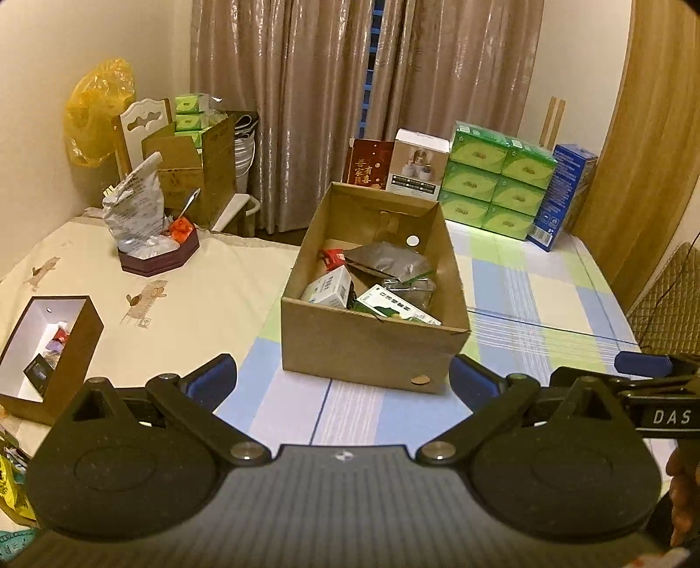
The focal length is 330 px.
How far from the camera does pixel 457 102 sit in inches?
55.04

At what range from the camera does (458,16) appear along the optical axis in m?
1.106

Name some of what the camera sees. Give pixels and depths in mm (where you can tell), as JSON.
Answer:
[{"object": "grey foil pouch", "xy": [387, 262], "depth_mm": 528}, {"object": "cardboard box", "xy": [372, 314]}, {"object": "small red packet", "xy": [334, 258]}, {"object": "white carton", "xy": [328, 290], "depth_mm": 422}, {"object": "green-and-white carton", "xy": [396, 308], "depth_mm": 452}]

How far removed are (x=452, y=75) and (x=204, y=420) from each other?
1723mm

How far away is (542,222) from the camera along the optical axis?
74.1 cm

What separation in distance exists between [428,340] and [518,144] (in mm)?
578

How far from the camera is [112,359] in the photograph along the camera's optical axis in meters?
0.657

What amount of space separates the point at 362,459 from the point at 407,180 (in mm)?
772

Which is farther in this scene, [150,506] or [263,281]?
[263,281]

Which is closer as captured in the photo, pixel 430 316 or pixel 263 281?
pixel 430 316

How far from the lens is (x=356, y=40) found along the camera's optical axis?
4.168ft

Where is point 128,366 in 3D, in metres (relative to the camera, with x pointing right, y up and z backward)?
(-0.533, -0.219, -0.653)

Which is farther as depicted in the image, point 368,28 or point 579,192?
point 368,28

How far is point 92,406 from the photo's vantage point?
0.230 feet

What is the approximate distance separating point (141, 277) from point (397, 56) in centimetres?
145.0

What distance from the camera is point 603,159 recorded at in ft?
2.274

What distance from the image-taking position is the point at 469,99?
1.369 m

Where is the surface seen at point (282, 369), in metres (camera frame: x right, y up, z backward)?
(-0.084, -0.123, -0.423)
